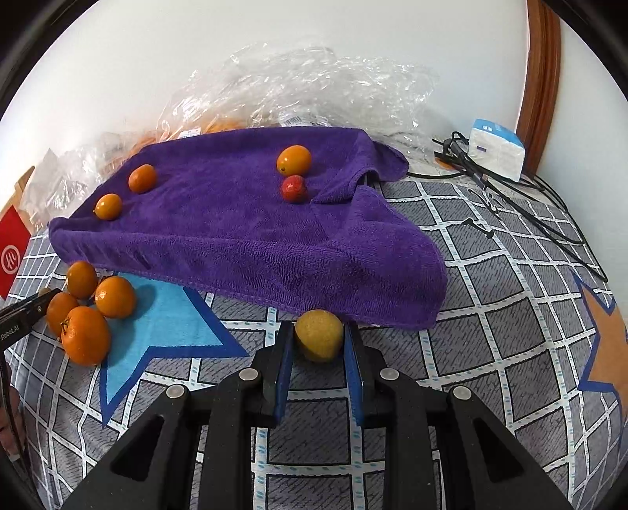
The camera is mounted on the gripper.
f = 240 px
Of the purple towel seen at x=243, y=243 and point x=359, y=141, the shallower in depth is the purple towel seen at x=243, y=243.
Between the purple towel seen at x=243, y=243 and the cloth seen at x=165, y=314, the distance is eight centimetres.
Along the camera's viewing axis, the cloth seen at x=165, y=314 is thirteen centimetres out.
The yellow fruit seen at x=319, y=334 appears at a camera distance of ten centimetres.
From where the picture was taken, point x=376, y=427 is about six centimetres away.
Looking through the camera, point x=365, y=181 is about seventeen centimetres away.
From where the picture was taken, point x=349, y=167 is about twenty centimetres away.
